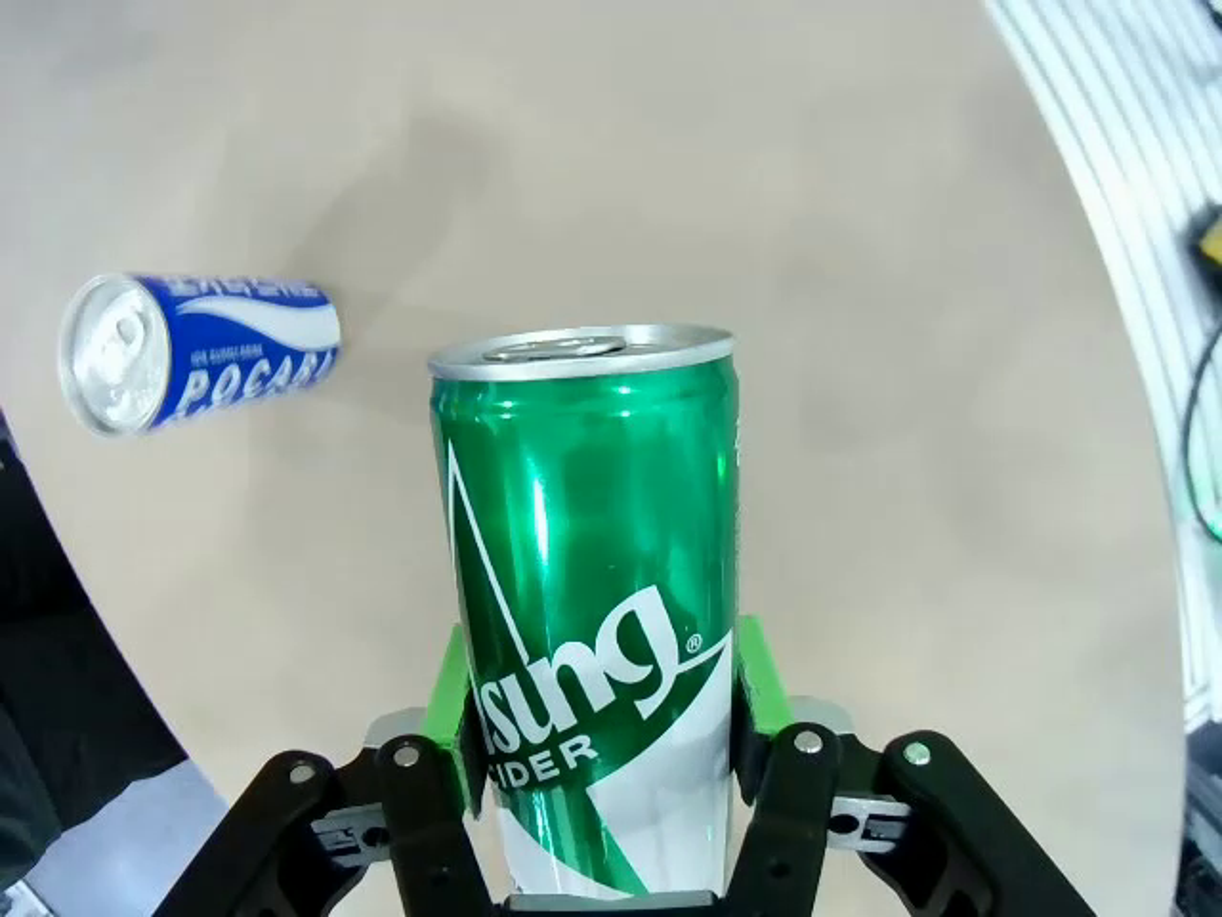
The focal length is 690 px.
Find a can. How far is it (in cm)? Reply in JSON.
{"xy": [587, 440], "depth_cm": 9.4}
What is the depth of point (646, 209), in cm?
28.2
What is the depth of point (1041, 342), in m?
0.285
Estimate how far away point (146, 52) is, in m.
0.269
